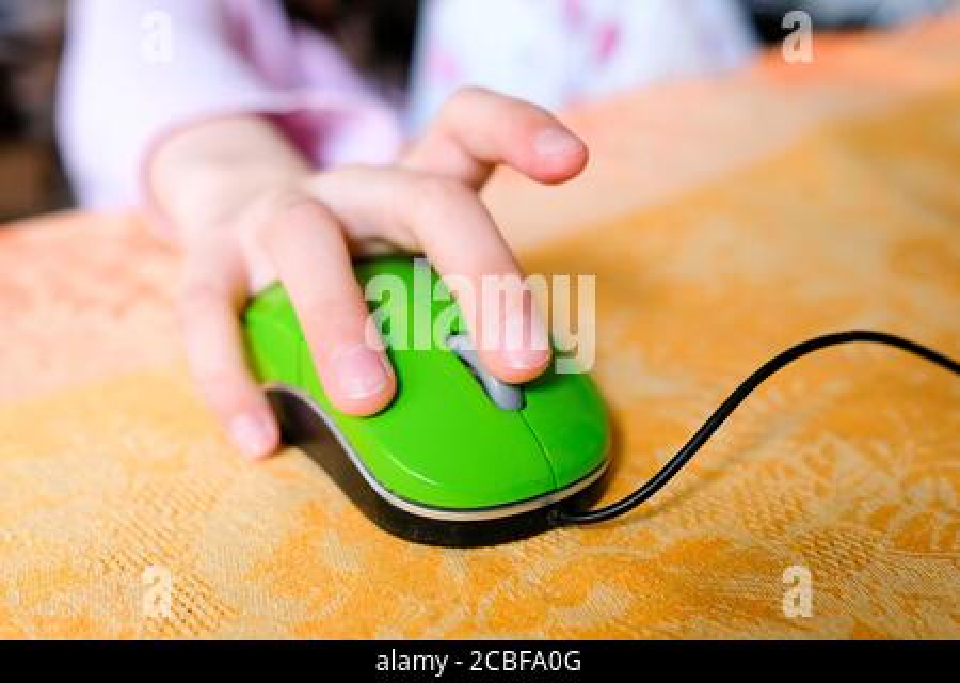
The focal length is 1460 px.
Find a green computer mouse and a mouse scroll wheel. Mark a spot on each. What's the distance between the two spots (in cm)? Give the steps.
Green computer mouse: pixel (436, 419), depth ≈ 30.1 cm
Mouse scroll wheel: pixel (483, 376), depth ≈ 30.8 cm
Offset across the image ≈ 1.3 cm
Depth offset = 30.8 - 30.1 = 0.7 cm
Distance = sqrt(offset across the image^2 + depth offset^2) = sqrt(1.3^2 + 0.7^2) = 1.5 cm
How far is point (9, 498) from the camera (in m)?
0.320
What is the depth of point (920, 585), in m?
0.288
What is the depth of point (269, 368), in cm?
34.2
